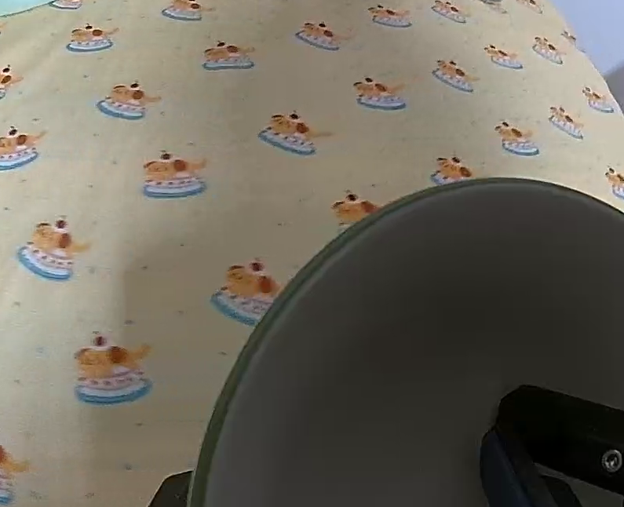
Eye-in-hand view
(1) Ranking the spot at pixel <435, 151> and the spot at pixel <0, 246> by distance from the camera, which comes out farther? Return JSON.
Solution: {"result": "spot at pixel <435, 151>"}
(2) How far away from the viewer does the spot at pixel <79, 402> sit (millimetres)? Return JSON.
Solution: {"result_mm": 203}
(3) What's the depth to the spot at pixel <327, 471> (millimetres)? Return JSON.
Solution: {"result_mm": 94}
